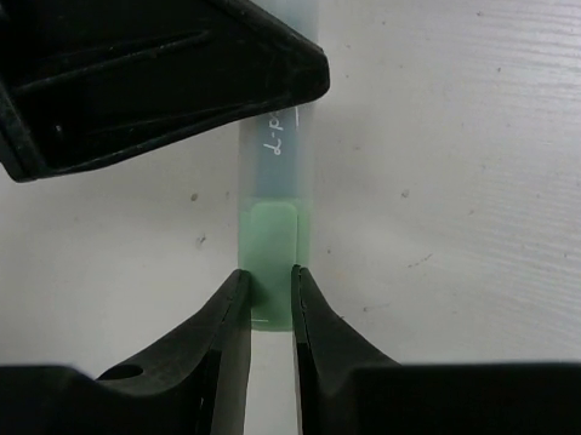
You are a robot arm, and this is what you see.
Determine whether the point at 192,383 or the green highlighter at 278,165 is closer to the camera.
point at 192,383

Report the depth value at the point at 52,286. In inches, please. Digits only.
14.0

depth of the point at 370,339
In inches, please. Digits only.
9.9

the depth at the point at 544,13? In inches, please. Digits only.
8.2

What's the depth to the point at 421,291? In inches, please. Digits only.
9.4

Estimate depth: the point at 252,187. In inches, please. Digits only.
5.7

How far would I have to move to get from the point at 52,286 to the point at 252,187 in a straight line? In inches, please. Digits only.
10.9

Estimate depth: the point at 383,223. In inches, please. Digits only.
9.7

